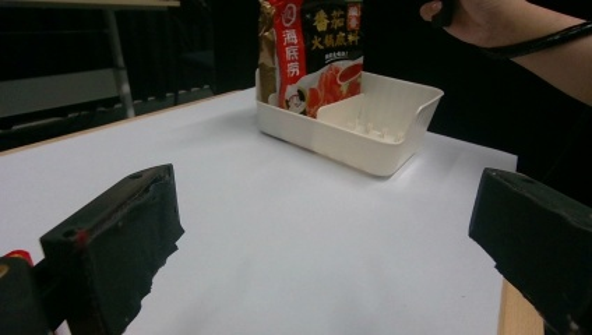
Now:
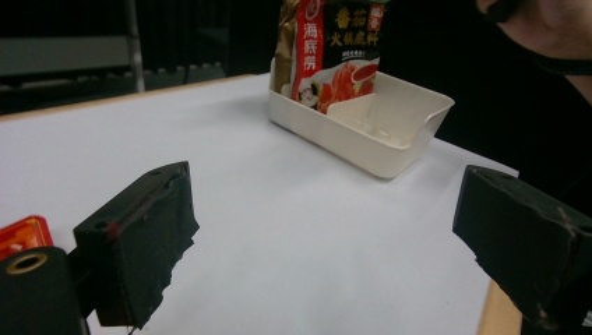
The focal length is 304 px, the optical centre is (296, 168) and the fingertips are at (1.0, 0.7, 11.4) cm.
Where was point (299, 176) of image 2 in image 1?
[294, 183]
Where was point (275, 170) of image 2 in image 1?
[270, 180]
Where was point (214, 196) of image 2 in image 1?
[207, 210]
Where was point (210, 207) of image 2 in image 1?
[203, 221]
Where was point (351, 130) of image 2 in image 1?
[342, 131]
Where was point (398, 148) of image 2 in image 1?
[392, 144]
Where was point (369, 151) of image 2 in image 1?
[363, 150]
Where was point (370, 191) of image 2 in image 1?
[369, 191]
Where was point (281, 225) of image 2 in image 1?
[279, 233]
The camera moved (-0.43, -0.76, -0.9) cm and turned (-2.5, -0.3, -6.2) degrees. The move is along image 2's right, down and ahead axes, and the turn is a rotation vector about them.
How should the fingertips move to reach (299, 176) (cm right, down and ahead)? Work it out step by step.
In image 1: (294, 183)
Lens distortion: small
With the camera's turn undone = (294, 183) rotated by (2.5, 0.3, 6.2) degrees = (295, 170)
Shift in y = 170 - 176 = -6 px, too small to triangulate
Estimated depth ~ 35.8 cm
Right of the camera = (x - centre x) * depth / focal length = (299 - 296) * 35.8 / 304 = 0.4 cm
Down from the camera = (y - centre y) * depth / focal length = (176 - 168) * 35.8 / 304 = 0.9 cm
From the fingertips = (right, down, depth) - fingertips = (0.4, 0.9, 35.8) - (1.0, 0.7, 11.4) = (-0.6, 0.2, 24.4) cm
Between the fingers? no
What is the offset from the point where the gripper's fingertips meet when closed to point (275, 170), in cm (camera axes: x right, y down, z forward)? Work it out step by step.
In image 1: (270, 180)
Lens distortion: small
With the camera's turn undone = (270, 180) rotated by (2.5, 0.3, 6.2) degrees = (271, 164)
Shift in y = 164 - 170 = -6 px, too small to triangulate
Estimated depth ~ 35.9 cm
Right of the camera = (x - centre x) * depth / focal length = (275 - 296) * 35.9 / 304 = -2.5 cm
Down from the camera = (y - centre y) * depth / focal length = (170 - 168) * 35.9 / 304 = 0.2 cm
From the fingertips = (right, down, depth) - fingertips = (-2.5, 0.2, 35.9) - (1.0, 0.7, 11.4) = (-3.5, -0.5, 24.5) cm
Between the fingers? no
